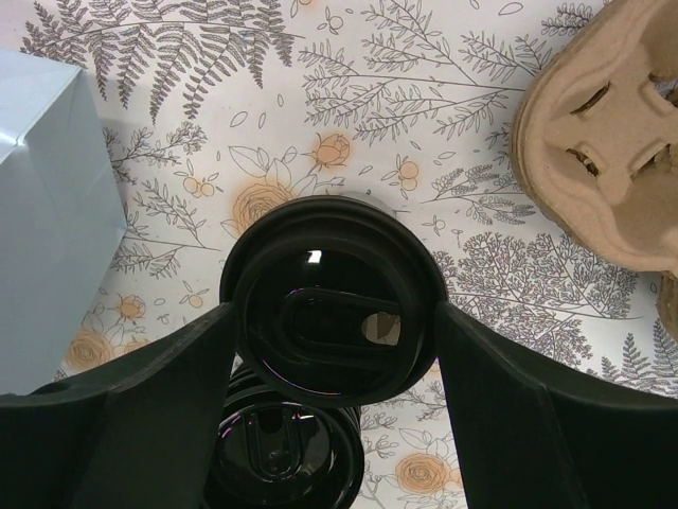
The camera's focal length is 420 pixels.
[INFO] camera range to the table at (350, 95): 8.9 in
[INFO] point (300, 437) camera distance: 8.6 in
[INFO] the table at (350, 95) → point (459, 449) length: 7.1 in
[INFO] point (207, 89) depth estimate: 9.1 in
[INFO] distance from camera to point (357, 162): 9.3 in
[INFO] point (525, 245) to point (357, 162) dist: 4.3 in
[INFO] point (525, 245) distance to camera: 9.6 in
